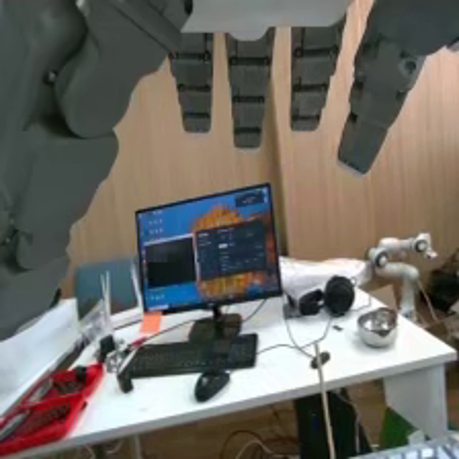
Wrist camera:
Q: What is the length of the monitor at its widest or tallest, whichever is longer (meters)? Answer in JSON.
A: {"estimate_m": 0.542}
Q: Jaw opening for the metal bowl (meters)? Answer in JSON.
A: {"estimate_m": 0.103}
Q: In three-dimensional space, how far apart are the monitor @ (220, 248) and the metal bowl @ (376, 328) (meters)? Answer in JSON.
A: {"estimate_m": 0.563}
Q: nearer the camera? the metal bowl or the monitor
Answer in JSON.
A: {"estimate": "metal bowl"}
